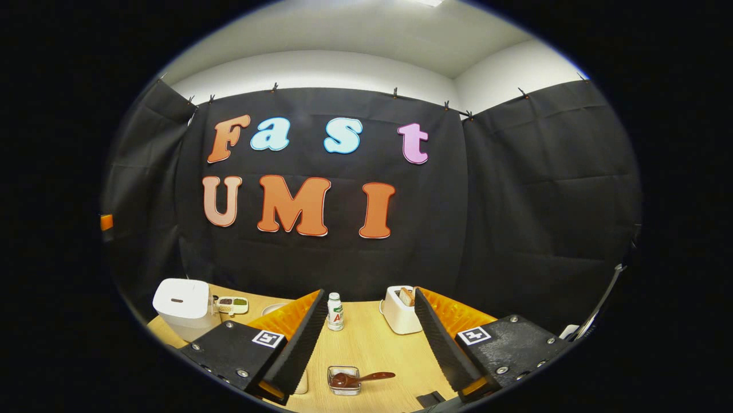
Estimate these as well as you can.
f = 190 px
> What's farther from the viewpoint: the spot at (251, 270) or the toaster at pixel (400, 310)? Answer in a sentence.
Of the spot at (251, 270) and the toaster at pixel (400, 310), the one with the larger depth is the spot at (251, 270).
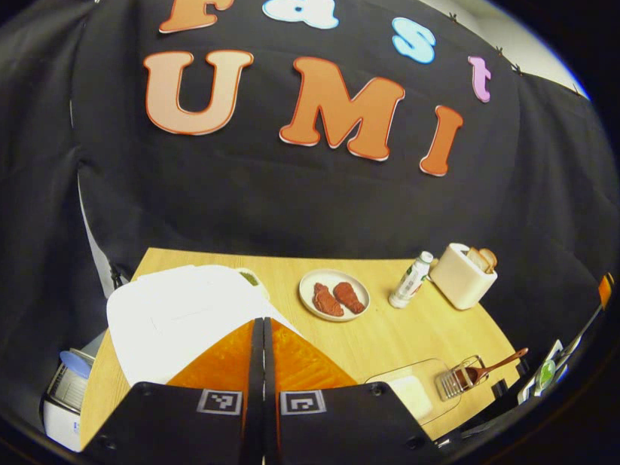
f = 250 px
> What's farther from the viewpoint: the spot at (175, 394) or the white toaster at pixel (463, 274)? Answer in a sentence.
Of the spot at (175, 394) and the white toaster at pixel (463, 274), the one with the larger depth is the white toaster at pixel (463, 274).
